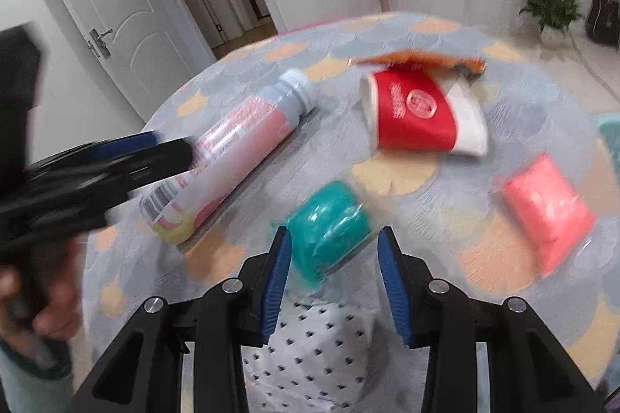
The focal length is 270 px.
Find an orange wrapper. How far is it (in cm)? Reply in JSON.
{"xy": [424, 60], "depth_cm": 16.8}
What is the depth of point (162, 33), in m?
1.389
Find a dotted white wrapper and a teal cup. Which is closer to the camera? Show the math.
Dotted white wrapper: pixel (311, 355), depth ≈ 10.4 cm
Teal cup: pixel (331, 231), depth ≈ 13.5 cm
Compare the depths: 10.4 < 13.5
Closer to the camera: dotted white wrapper
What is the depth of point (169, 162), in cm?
11.4
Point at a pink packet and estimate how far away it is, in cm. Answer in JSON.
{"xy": [546, 210], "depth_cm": 10.7}
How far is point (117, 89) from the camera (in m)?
1.057
